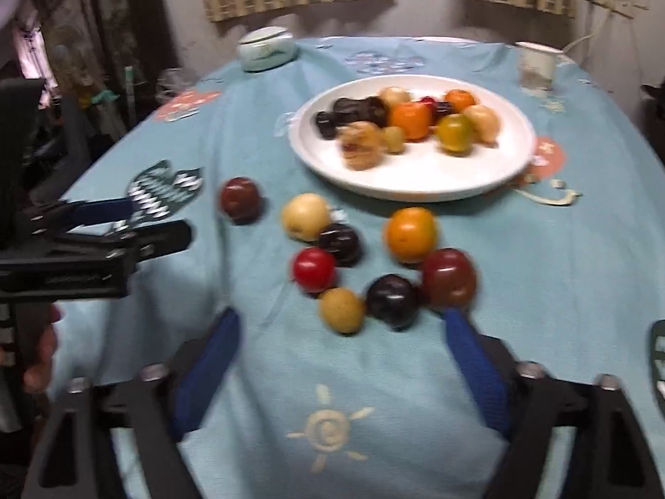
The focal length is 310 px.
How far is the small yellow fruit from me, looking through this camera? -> 17.5 centimetres
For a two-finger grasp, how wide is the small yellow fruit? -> 3.0 centimetres
